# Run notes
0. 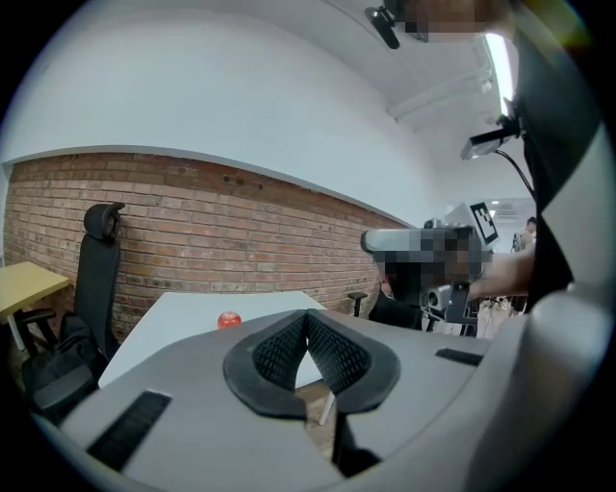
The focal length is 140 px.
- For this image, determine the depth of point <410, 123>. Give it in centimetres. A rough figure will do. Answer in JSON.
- {"estimate_cm": 167}
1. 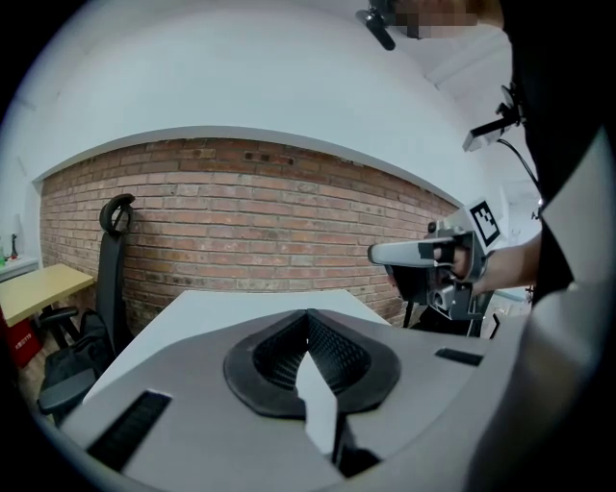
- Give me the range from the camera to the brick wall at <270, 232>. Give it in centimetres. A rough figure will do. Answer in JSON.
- {"estimate_cm": 65}
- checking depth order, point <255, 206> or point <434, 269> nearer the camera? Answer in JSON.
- {"estimate": "point <434, 269>"}
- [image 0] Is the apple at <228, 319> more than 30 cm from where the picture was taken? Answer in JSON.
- {"estimate": true}
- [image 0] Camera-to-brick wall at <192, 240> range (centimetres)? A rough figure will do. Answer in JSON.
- {"estimate_cm": 64}
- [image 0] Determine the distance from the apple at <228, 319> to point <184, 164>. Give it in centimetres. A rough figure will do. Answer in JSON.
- {"estimate_cm": 80}
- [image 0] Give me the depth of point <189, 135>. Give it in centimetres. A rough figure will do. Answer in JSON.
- {"estimate_cm": 46}
